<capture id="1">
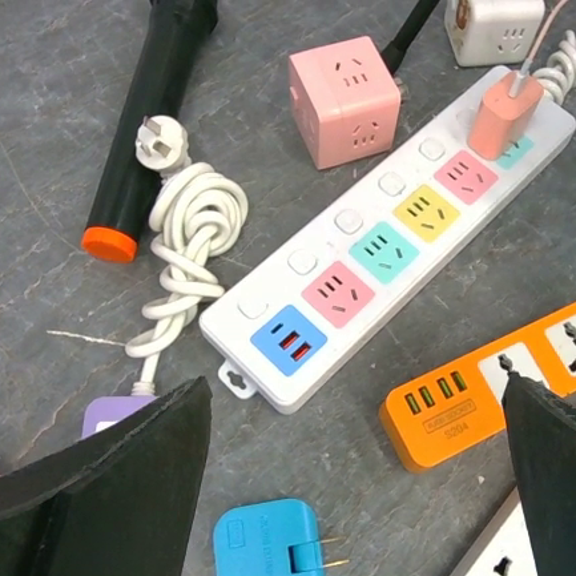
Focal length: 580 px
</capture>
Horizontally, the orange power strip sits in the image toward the right.
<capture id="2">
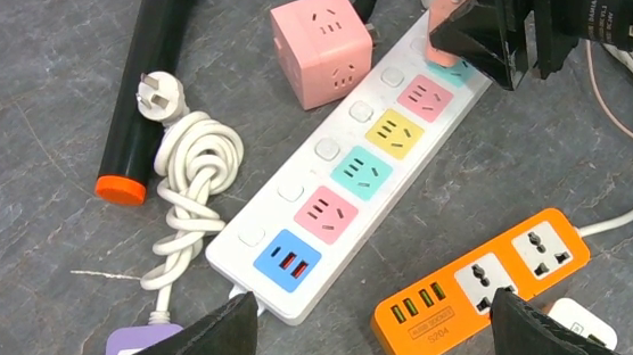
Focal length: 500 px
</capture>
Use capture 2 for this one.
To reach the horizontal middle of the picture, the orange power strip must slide left.
